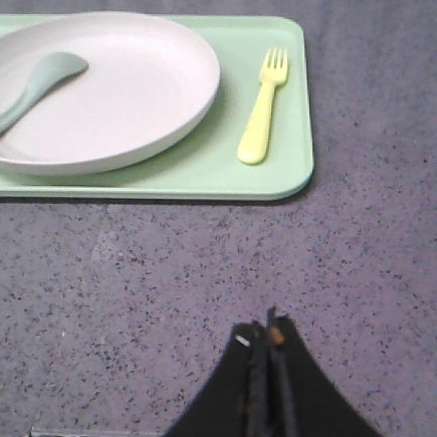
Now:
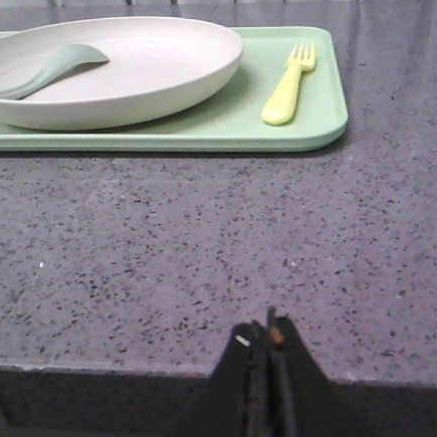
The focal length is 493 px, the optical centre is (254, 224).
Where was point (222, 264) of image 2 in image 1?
[208, 333]
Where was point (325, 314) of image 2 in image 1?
hidden
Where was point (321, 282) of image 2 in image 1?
hidden
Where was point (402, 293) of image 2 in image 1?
[345, 363]
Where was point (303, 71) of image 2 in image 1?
[276, 87]
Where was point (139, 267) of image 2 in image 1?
[141, 337]
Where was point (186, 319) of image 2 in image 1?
[182, 391]
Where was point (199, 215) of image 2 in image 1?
[187, 277]
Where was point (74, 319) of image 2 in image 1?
[97, 391]
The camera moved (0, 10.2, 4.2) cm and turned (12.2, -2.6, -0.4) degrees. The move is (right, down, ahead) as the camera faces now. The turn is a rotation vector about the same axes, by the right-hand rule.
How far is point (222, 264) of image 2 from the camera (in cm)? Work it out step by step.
In image 1: (208, 333)
Lens distortion: small
Corrected for the turn = (208, 333) rotated by (-12.2, 2.6, 0.4) degrees = (227, 450)
Shift in y = 450 - 264 = 186 px
Pixels from centre = 450 - 224 = 226 px
Depth = (focal length · move down - pixels from centre · move ahead) / shift = (493 · 10.2 - 226 · 4.2) / 186 = (5028.6 - 949.2) / 186 = 4079.4 / 186 = 21.9 cm
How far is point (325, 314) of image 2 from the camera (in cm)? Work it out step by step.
In image 1: hidden, so can't triangulate
Depth ≈ 19.4 cm
